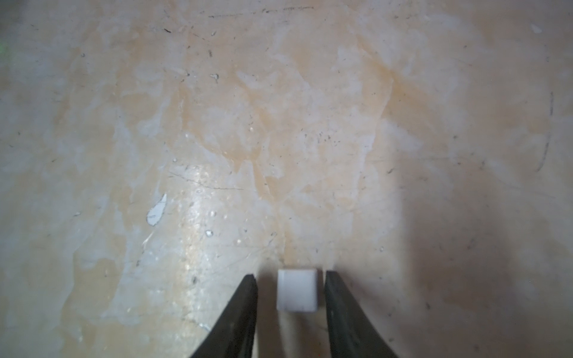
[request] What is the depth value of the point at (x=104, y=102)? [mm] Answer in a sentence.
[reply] Measured from the camera, the point at (x=104, y=102) is 129 millimeters away.
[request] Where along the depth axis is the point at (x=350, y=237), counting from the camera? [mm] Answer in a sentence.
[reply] The distance from the camera to the point at (x=350, y=237) is 103 millimeters.
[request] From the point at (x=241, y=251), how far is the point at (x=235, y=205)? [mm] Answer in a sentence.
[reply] The vector from the point at (x=241, y=251) to the point at (x=235, y=205) has a length of 23 millimeters.
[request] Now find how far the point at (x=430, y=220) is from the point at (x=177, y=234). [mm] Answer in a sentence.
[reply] The vector from the point at (x=177, y=234) to the point at (x=430, y=220) has a length of 134 millimeters.
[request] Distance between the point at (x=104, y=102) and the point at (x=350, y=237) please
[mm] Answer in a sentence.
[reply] A straight line from the point at (x=104, y=102) to the point at (x=350, y=237) would be 171 millimeters long.
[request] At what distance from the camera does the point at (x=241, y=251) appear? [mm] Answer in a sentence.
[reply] The range from the camera to the point at (x=241, y=251) is 105 millimeters.
